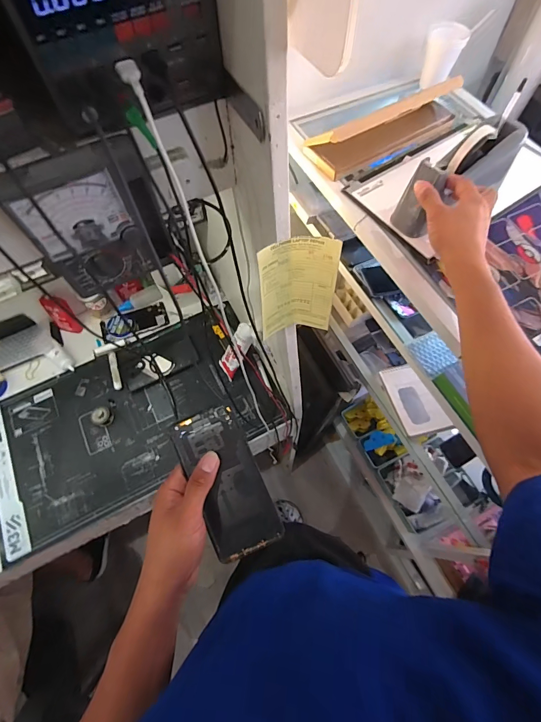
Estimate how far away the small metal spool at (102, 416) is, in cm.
73.3
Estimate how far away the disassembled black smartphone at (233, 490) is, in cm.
37.3
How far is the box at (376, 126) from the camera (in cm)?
63.9
